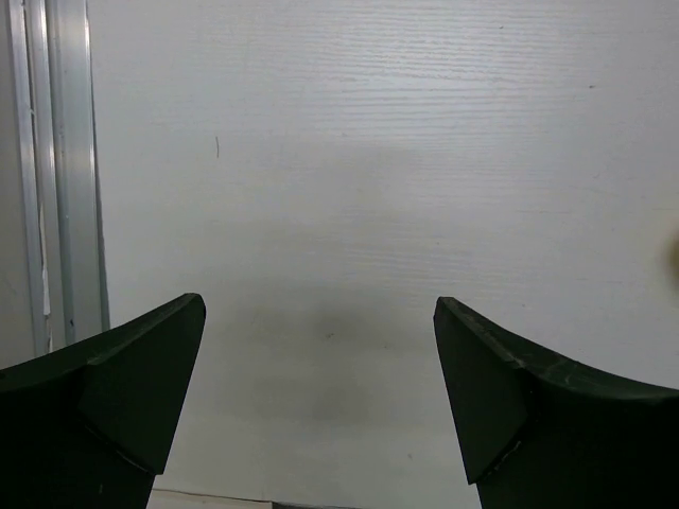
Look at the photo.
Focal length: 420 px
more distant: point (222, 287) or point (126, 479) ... point (222, 287)
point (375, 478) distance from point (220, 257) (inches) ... 7.6
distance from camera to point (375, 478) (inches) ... 11.7
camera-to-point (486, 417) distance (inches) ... 3.9
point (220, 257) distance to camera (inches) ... 10.8
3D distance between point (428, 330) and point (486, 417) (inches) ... 7.0
